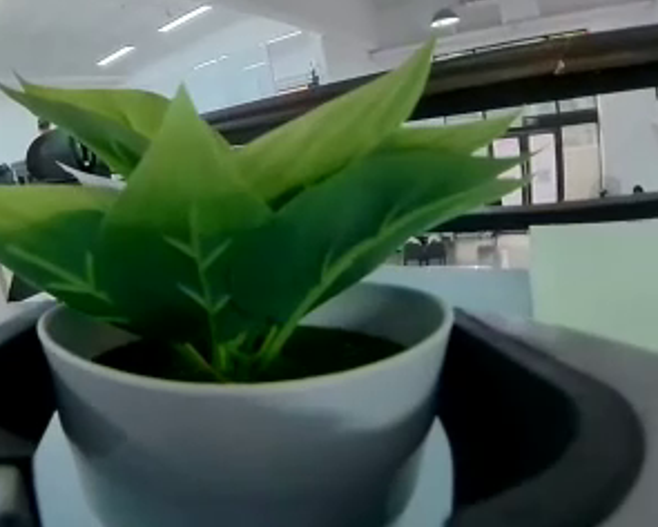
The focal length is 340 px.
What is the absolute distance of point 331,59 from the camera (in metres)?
4.652

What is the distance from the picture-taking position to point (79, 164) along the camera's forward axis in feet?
2.055

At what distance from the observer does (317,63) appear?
15.244ft

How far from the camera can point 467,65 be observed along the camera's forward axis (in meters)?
0.392

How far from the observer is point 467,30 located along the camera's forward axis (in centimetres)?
550.9

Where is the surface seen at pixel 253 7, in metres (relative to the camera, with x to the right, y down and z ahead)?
(-0.681, -2.572, 2.698)

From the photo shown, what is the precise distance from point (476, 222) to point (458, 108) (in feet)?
0.548

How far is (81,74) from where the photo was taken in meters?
4.744

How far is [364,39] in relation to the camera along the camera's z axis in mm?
5382

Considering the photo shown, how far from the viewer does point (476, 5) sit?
478.0cm

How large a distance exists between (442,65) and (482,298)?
0.294 m

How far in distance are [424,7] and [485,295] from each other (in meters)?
6.885

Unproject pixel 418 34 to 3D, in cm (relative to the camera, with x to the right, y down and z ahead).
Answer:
(197.1, -424.0, 560.0)

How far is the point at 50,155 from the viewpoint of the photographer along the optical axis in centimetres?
65.8

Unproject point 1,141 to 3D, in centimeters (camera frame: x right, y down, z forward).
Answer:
(-606.2, -182.5, 412.1)
